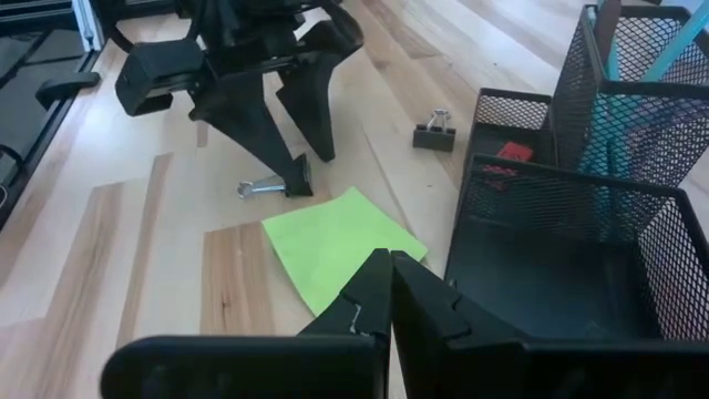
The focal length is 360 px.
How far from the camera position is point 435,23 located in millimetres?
470

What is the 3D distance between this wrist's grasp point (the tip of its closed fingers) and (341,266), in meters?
0.108

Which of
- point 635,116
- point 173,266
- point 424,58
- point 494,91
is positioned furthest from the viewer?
point 424,58

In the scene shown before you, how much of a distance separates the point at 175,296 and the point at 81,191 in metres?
0.144

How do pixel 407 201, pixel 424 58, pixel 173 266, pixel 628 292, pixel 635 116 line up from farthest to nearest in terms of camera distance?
pixel 424 58 → pixel 407 201 → pixel 173 266 → pixel 628 292 → pixel 635 116

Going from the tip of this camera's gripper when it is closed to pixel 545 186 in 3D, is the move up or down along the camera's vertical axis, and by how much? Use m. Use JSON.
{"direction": "up", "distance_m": 0.028}

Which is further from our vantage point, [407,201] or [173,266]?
[407,201]

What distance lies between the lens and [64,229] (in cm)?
25.0

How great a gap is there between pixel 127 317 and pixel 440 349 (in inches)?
8.04

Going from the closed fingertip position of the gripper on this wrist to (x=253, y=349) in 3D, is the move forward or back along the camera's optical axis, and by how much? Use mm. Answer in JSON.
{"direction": "back", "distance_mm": 75}

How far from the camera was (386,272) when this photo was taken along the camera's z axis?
0.087 m

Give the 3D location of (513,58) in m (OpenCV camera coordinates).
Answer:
(0.174, -0.160, 0.395)

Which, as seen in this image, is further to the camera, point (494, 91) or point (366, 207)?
point (494, 91)

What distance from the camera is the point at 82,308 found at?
206mm

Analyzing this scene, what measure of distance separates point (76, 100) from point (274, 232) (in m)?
0.326

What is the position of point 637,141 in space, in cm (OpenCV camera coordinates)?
(14.2, -3.1, 17.9)

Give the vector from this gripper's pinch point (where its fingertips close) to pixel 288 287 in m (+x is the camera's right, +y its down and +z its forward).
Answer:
(-0.050, 0.031, 0.101)

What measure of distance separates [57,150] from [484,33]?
1.553 feet

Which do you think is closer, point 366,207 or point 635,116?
point 635,116

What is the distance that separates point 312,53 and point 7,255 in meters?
0.251

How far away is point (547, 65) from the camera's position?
14.90 inches

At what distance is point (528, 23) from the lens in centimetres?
45.7

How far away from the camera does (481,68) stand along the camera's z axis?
1.248 feet

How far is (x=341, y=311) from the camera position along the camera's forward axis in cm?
6.6

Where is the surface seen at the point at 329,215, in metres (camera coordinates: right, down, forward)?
(-0.017, 0.008, 0.240)

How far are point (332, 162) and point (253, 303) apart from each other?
12.8 cm

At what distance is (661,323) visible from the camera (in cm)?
17.8
